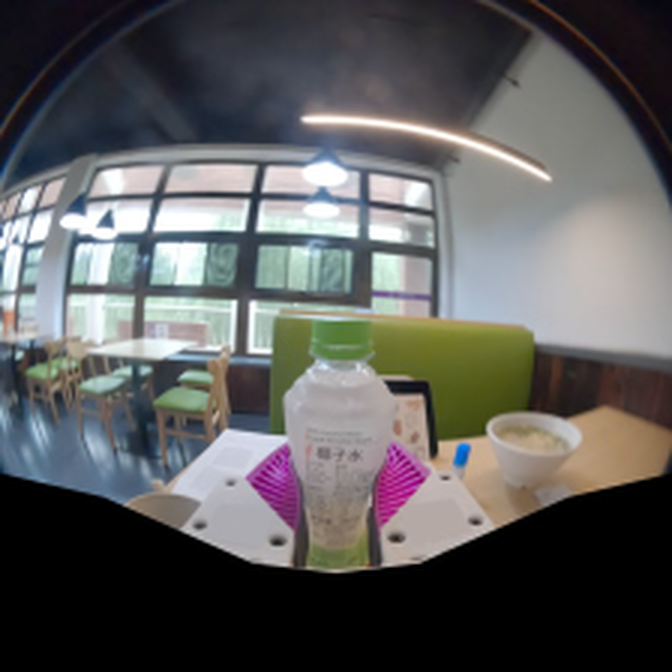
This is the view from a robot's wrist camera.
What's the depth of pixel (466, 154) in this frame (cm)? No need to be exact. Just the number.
207

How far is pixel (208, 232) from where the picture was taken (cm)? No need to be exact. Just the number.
274

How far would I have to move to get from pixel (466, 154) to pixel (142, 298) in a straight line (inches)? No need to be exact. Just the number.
163

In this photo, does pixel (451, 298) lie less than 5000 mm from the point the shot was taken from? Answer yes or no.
Yes

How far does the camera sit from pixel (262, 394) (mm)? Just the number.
2780

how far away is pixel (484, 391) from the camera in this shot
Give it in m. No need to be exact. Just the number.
1.11

